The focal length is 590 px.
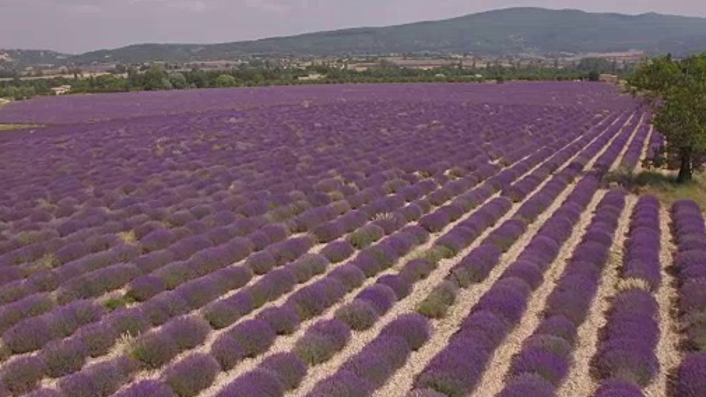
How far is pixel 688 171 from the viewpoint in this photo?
719 inches

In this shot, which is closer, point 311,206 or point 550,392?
point 550,392

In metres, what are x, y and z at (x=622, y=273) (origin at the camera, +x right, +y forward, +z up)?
(5.13, 11.26, -1.42)

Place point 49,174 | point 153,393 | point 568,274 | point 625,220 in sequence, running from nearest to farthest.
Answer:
point 153,393 < point 568,274 < point 625,220 < point 49,174

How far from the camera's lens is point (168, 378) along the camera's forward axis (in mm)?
7175

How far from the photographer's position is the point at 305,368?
24.9ft

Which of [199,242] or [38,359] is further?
[199,242]

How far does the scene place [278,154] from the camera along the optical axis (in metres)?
25.1

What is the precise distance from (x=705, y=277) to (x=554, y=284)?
2.52 metres

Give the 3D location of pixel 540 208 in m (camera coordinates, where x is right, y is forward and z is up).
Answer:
(5.05, 16.01, -0.29)

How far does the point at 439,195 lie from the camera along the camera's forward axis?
686 inches

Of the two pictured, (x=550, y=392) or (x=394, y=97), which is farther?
(x=394, y=97)

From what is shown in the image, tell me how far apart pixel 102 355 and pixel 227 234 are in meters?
5.46

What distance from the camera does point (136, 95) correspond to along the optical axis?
216ft

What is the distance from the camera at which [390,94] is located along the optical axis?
61.7 meters

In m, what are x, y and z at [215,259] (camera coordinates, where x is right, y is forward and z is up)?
(-2.73, 11.69, -1.21)

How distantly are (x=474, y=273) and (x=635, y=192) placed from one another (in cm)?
977

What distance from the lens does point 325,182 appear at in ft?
61.0

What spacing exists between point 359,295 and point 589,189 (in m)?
11.2

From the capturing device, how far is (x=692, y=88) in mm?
17338

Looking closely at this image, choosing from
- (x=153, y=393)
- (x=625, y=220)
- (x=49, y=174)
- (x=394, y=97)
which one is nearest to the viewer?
(x=153, y=393)

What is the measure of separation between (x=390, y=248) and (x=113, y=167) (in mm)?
15481

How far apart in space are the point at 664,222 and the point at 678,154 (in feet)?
17.8
